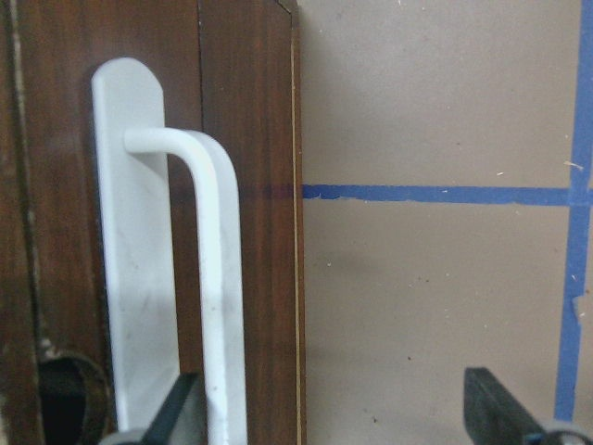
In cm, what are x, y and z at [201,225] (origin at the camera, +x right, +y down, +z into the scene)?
(-2.8, 0.0, 12.3)

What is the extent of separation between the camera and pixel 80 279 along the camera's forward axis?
0.12m

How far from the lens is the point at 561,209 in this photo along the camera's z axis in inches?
9.23

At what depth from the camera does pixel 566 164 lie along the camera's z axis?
0.23 m

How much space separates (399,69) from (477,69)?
43mm

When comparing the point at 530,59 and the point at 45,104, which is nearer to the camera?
the point at 45,104

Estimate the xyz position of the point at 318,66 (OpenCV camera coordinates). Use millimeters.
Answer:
(13, -100, 273)

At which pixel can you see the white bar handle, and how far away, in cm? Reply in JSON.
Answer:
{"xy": [220, 278], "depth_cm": 12.4}

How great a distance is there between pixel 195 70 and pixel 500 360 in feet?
0.76

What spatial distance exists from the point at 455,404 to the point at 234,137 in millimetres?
210

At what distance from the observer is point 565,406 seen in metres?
0.24

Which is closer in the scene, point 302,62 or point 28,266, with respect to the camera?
point 28,266

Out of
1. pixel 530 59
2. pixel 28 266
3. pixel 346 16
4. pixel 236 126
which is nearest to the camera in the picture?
pixel 28 266

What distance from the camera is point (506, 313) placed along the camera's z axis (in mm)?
251

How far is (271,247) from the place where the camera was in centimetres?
24.3

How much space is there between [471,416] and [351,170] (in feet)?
0.55

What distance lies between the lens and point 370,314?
280 mm

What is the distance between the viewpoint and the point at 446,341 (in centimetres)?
26.5
